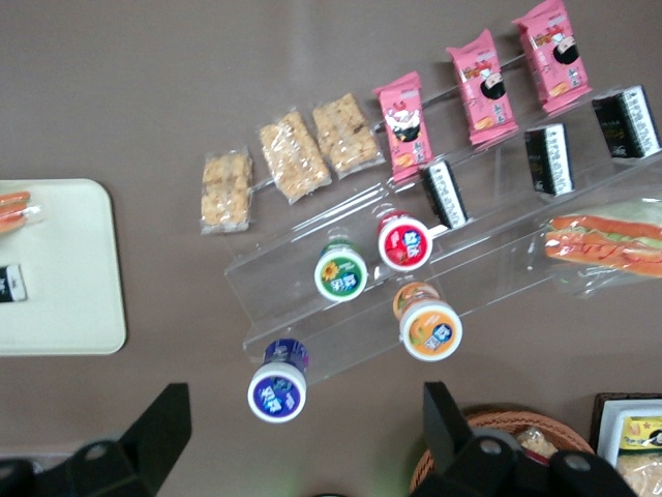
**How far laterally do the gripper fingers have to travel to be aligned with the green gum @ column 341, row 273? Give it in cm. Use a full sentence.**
Laterally, the green gum @ column 341, row 273 lies away from the gripper tips by 1.5 cm to the right.

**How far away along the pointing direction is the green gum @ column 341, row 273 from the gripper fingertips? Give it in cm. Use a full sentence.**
The along-axis distance from the fingertips to the green gum @ column 341, row 273 works out to 26.6 cm.

